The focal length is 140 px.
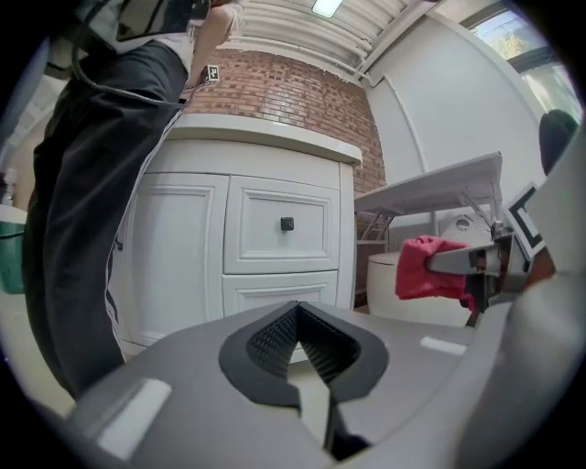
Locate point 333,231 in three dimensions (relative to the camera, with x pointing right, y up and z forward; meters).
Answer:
(0.106, 0.005, 0.366)

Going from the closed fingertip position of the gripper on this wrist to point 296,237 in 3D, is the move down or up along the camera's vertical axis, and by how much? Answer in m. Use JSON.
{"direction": "up", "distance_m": 0.042}

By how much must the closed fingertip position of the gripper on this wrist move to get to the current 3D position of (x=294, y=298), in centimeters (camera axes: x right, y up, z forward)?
(-0.9, -11.0, 21.6)

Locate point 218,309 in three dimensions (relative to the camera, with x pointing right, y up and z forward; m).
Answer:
(-0.174, -0.175, 0.269)

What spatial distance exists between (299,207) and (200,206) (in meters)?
0.23

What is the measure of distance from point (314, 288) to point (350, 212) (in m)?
0.24

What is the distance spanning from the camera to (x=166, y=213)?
0.24 meters

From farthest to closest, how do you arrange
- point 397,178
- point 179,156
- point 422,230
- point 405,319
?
point 397,178 > point 422,230 > point 405,319 > point 179,156

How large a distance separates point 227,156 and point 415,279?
1.428 feet

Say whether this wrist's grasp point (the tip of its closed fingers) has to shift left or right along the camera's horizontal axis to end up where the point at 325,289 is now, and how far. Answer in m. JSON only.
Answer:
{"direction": "right", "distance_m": 0.075}

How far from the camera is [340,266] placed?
1.207 feet

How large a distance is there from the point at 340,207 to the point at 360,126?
4.110 ft

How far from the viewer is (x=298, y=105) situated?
86.8 cm

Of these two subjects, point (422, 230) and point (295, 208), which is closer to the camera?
point (295, 208)

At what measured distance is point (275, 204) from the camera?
0.32 meters

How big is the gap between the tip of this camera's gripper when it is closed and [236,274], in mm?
228

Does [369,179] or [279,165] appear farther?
[369,179]

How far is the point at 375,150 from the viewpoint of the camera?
42.70 inches

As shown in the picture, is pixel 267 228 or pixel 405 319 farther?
pixel 405 319

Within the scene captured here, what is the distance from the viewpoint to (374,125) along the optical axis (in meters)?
1.12

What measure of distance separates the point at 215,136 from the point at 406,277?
1.543 ft

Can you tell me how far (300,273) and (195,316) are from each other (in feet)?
0.90

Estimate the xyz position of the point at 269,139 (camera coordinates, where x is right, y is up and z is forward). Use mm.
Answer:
(-62, 230, 299)

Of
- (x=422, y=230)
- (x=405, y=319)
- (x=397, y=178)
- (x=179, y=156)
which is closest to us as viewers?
(x=179, y=156)

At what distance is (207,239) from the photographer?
0.27 meters

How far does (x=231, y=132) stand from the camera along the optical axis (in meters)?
0.26

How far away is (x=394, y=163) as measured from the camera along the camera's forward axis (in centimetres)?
101.6
